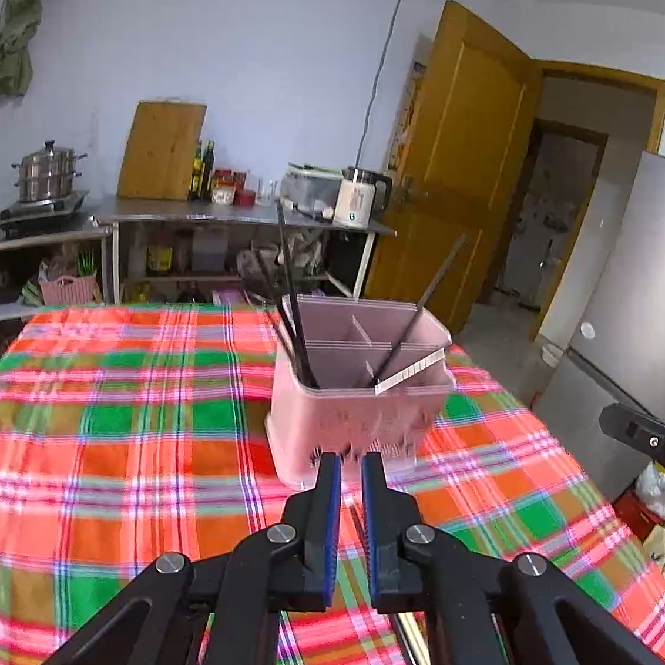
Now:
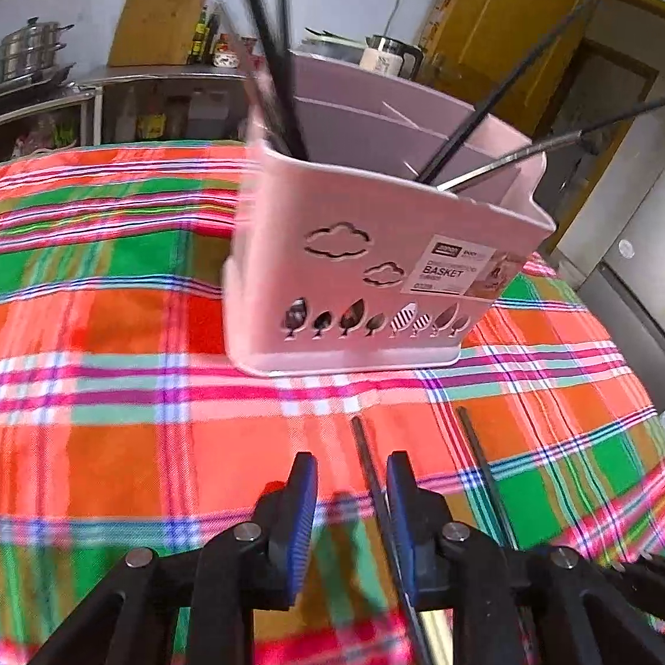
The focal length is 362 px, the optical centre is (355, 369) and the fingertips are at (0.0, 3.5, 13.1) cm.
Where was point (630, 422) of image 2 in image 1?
[554, 488]
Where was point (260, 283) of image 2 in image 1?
[296, 446]
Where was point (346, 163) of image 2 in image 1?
[335, 384]
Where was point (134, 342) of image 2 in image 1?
[223, 470]
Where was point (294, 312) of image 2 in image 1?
[314, 453]
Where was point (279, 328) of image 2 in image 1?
[307, 461]
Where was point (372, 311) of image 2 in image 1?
[355, 446]
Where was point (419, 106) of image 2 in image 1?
[374, 318]
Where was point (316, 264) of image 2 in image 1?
[324, 431]
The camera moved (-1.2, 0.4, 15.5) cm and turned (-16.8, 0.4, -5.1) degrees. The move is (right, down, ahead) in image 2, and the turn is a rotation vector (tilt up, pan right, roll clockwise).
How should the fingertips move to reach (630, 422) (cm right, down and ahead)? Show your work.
In image 1: (554, 488)
Lens distortion: too large to triangulate
Estimated depth ≈ 24.7 cm
Right of the camera ≈ 24.1 cm
Down from the camera ≈ 4.6 cm
From the fingertips = (right, down, depth) - fingertips = (24.1, 4.6, 24.7) - (0.0, 3.5, 13.1) = (24.1, 1.1, 11.6) cm
Would closing now pinch that exact spot? no
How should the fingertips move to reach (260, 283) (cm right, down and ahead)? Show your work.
In image 1: (296, 446)
Lens distortion: too large to triangulate
Estimated depth ≈ 14.1 cm
Right of the camera ≈ -3.8 cm
Down from the camera ≈ -3.5 cm
From the fingertips = (right, down, depth) - fingertips = (-3.8, -3.5, 14.1) - (0.0, 3.5, 13.1) = (-3.8, -7.0, 1.0) cm
Would closing now pinch that exact spot? no
